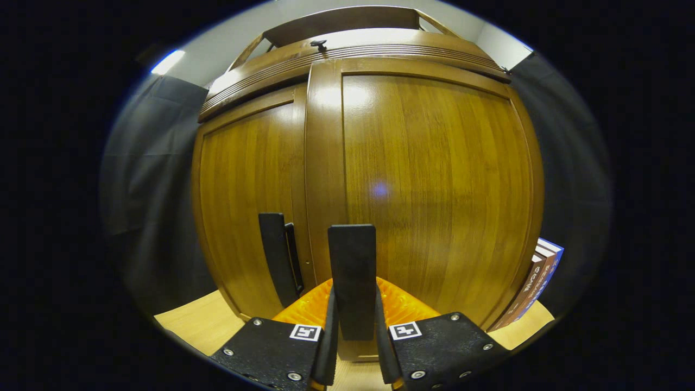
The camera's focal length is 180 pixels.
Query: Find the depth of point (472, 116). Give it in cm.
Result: around 14.1 centimeters
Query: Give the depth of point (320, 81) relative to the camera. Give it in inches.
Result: around 6.3 inches
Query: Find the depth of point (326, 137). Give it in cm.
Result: around 16.0 centimeters
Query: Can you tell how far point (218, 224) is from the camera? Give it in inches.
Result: around 9.1 inches
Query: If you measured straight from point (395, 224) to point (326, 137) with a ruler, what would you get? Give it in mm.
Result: around 120 millimeters
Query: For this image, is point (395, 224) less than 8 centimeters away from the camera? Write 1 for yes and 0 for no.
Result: 0
